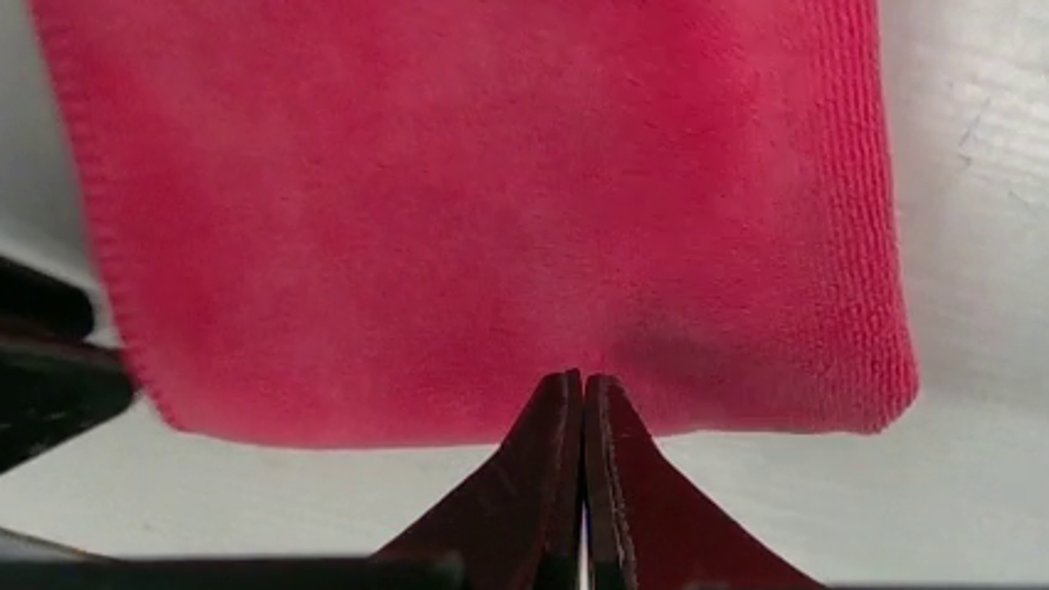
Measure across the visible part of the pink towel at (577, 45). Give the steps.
Real span ≈ 13.5 cm
Opposite edges: (50, 62), (874, 36)
Span in the image = √((874 - 50)² + (62 - 36)²) = 824 px
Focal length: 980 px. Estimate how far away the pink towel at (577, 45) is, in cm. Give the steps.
Depth = focal length · real span / span in the image = 980 · 13.5 / 824 = 16.1 cm
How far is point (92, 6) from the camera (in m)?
0.159
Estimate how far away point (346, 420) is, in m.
0.182
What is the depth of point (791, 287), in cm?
15.7
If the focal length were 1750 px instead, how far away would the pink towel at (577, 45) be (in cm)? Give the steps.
Depth = focal length · real span / span in the image = 1750 · 13.5 / 824 = 28.7 cm
